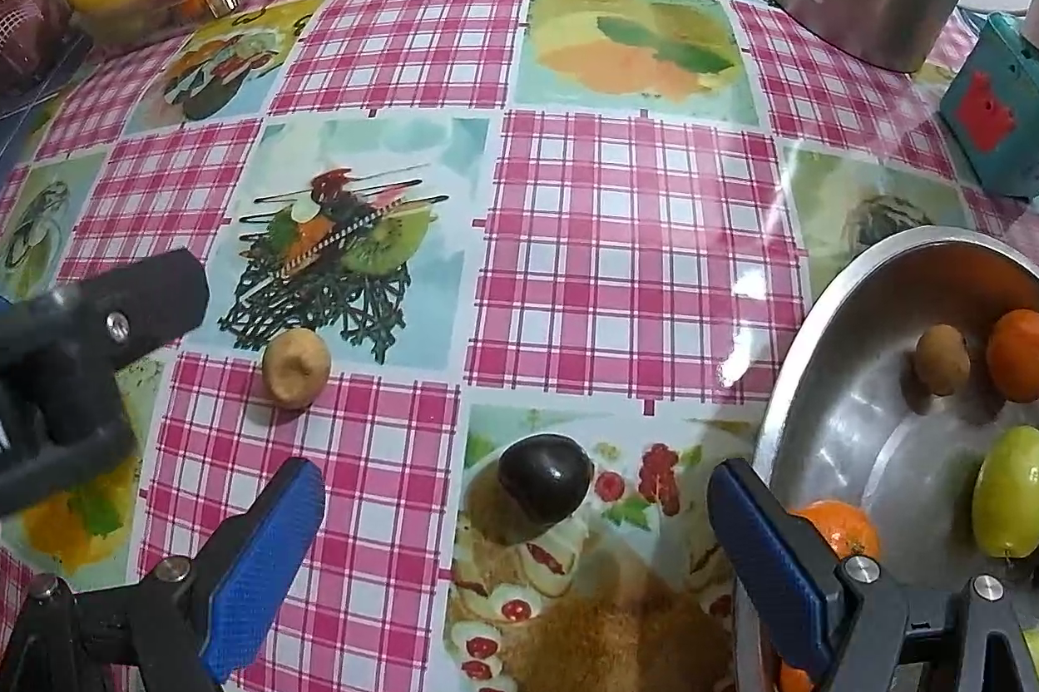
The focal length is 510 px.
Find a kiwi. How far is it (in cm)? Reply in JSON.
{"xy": [392, 241], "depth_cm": 18.9}
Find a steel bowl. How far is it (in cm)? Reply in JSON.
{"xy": [849, 428], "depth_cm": 14.9}
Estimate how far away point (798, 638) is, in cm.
6.3
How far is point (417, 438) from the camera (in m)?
0.16
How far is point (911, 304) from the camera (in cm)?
15.3
